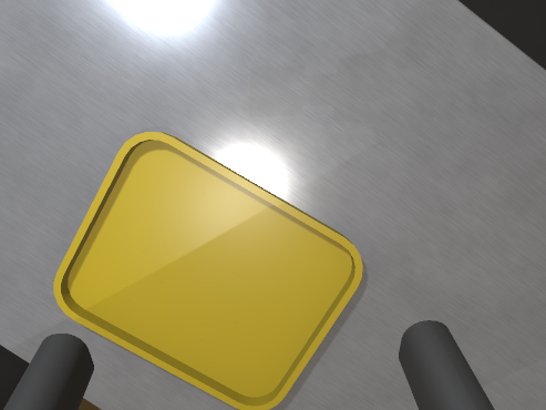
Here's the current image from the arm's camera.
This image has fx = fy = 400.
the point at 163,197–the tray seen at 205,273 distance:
9 cm
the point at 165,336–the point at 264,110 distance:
26 cm
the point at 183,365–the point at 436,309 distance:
28 cm
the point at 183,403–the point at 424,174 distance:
36 cm
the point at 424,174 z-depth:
41 cm
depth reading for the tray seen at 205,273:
42 cm
